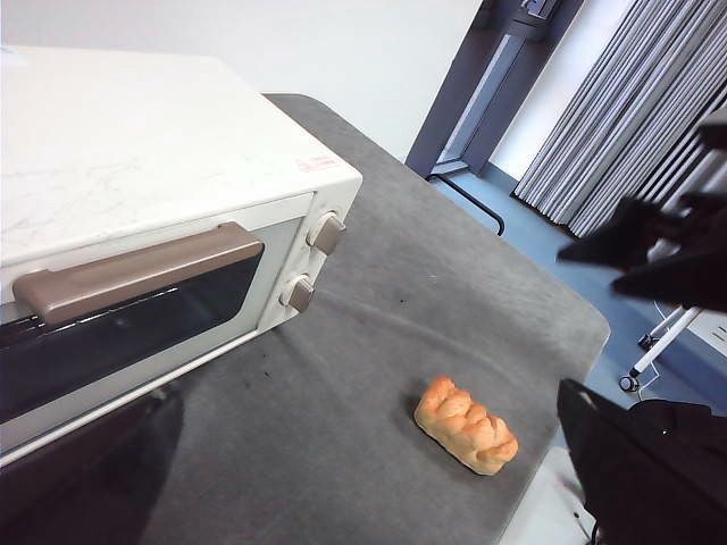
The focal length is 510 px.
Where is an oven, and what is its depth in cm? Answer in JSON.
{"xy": [148, 193], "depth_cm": 29.9}
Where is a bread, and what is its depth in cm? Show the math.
Position in the image: (466, 426)
Edge pixels: (423, 394), (508, 462)
Size in the image = √((508 - 423)² + (462 - 394)²) = 109 px
Actual size ≈ 10.4 cm
Distance = focal length × actual size / size in the image = 510 × 10.4 / 109 = 48.7 cm
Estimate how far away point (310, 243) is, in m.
0.448
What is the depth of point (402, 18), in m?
1.232
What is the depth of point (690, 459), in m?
0.082
